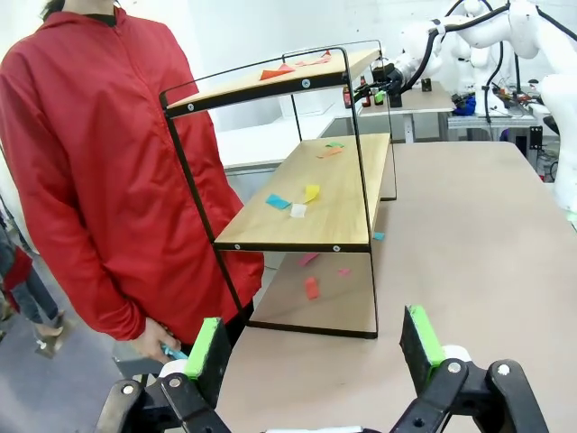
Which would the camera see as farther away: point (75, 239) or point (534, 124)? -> Point (534, 124)
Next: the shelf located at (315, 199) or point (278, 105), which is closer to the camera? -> The shelf located at (315, 199)
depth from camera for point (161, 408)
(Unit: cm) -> Around 8.6 cm
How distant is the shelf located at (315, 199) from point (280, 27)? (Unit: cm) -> Around 317.4 cm
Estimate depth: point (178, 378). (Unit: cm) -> Around 9.3 cm
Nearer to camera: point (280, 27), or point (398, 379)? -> Point (398, 379)
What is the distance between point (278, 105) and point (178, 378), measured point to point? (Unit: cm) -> Around 236.8 cm
